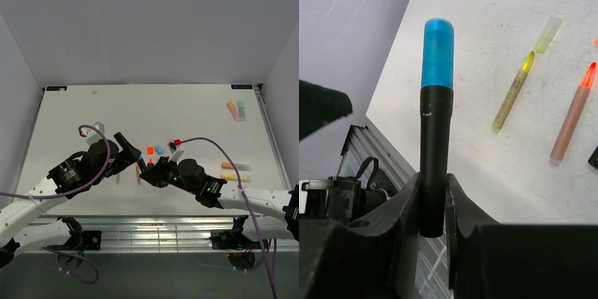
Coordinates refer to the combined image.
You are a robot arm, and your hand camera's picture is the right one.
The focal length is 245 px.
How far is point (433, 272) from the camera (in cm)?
36.2
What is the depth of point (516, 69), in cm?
31.2
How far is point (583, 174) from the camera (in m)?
0.231
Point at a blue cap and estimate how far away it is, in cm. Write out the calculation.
Pixel: (437, 52)
Opposite edges: (423, 52), (453, 54)
Size in the image = √((453 - 423)² + (54 - 52)²) = 30 px
True size ≈ 1.5 cm
Depth = focal length × true size / size in the image = 245 × 1.5 / 30 = 12.2 cm
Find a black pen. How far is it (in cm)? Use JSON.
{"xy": [435, 156], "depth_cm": 11.6}
